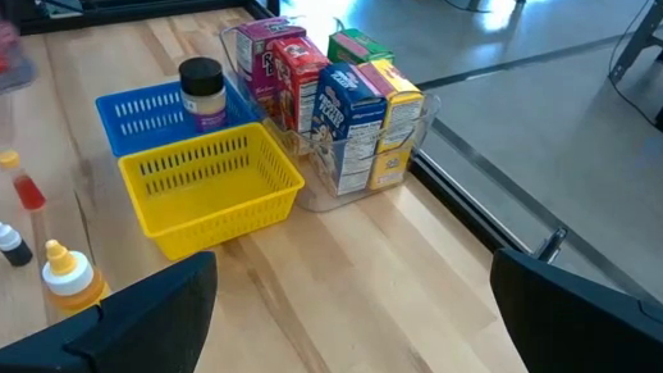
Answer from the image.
**Question:** If the wrist turned the camera away from the yellow tray at <215, 183>, would it be turning right or left?
**Answer:** right

**Question:** Which half of the picture (right or left) would you mask so that the part of the blue basket at <143, 116> disappears?
**Answer:** left

**Question:** Which side edge, left or right, could the yellow tray at <215, 183> reach only after the longer sideways trip?
**Answer:** right

